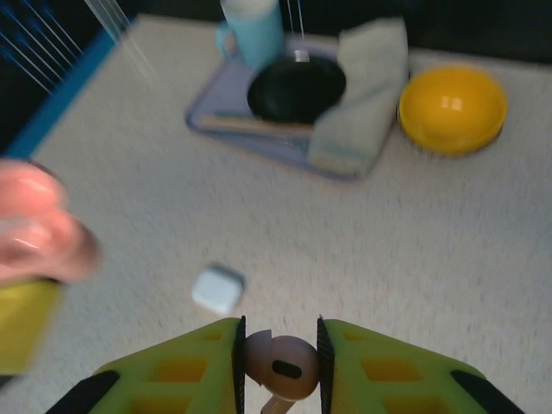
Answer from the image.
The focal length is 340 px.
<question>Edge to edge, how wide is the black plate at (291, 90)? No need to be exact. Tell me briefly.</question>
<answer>From the image, the width of the black plate at (291, 90) is estimated at 14 cm.</answer>
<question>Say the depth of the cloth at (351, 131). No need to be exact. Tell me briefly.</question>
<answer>The distance from the camera to the cloth at (351, 131) is 43 cm.</answer>
